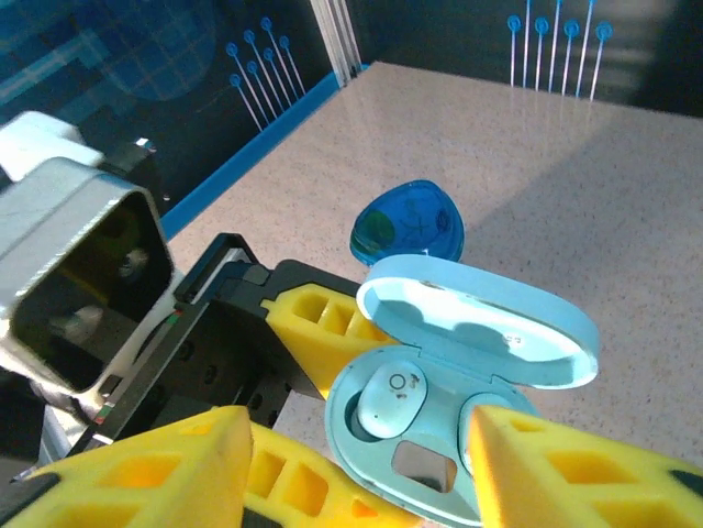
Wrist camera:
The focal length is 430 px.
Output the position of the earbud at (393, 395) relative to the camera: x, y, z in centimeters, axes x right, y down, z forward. (1.0, 3.3, 11.1)
